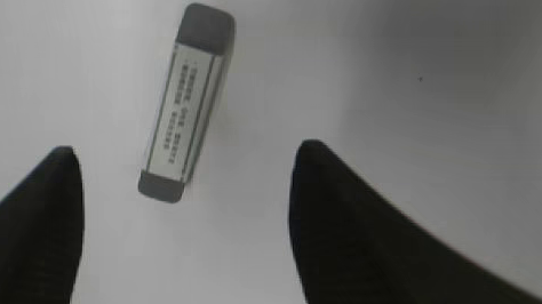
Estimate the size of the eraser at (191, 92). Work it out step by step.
Real size ~ 6.6 cm
Edges: (164, 200), (213, 8)
Size in the image = sqrt((213 - 164)**2 + (200 - 8)**2) = 198 px
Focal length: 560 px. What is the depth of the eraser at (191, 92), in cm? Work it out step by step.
Distance from the camera = focal length * real size / size in the image = 560 * 6.6 / 198 = 18.7 cm
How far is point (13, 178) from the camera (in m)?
0.203
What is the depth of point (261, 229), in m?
0.197
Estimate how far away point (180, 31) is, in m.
0.171
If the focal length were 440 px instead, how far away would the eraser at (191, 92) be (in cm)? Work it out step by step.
Distance from the camera = focal length * real size / size in the image = 440 * 6.6 / 198 = 14.7 cm
